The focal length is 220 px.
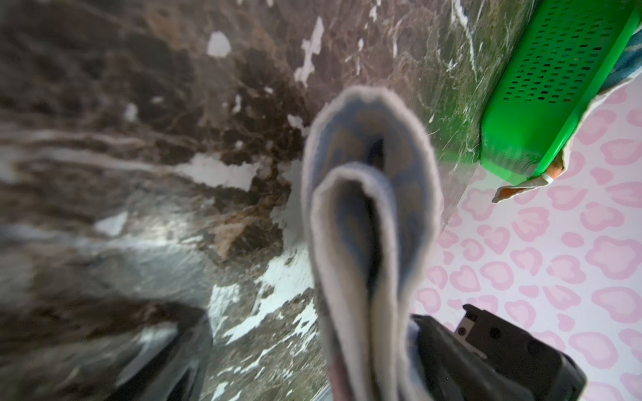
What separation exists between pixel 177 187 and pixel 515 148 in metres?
0.443

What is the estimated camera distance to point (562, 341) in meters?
0.533

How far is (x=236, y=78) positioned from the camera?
6.5 cm

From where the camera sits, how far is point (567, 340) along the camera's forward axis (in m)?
0.528

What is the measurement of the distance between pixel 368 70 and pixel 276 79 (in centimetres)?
5.5

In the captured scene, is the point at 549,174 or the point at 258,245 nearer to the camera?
the point at 258,245

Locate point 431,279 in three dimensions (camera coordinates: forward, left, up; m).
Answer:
(0.700, -0.374, -0.232)

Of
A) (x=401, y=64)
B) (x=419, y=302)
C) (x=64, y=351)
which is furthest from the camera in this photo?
(x=419, y=302)

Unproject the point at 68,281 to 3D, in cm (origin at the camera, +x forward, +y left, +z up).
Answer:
(5.6, 6.1, -1.9)

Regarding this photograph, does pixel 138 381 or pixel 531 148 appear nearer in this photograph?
pixel 138 381

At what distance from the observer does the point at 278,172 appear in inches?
3.63

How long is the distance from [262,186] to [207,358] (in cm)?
6.9

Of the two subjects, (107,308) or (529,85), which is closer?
(107,308)

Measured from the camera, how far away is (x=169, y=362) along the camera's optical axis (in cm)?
6.9

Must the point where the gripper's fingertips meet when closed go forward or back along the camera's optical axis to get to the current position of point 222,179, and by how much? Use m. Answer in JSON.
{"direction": "back", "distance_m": 0.019}

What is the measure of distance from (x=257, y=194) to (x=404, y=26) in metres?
0.108

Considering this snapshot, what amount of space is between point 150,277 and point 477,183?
78.7 centimetres

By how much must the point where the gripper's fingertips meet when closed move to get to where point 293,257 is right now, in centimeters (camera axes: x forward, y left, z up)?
(3.2, 1.0, 2.1)

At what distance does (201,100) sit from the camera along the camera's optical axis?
6.1cm

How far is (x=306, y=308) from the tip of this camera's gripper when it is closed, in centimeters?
7.7

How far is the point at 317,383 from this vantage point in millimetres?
287

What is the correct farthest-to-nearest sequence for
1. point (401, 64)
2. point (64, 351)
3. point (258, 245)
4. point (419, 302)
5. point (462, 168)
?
point (419, 302) → point (462, 168) → point (401, 64) → point (258, 245) → point (64, 351)

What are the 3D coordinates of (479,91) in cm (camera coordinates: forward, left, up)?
(28.0, -21.0, 12.7)

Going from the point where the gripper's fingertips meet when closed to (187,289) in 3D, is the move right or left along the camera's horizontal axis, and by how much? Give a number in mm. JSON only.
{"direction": "left", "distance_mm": 45}

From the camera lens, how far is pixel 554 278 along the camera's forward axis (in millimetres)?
547

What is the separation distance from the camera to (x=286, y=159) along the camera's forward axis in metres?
0.092

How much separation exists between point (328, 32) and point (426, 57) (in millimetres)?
95
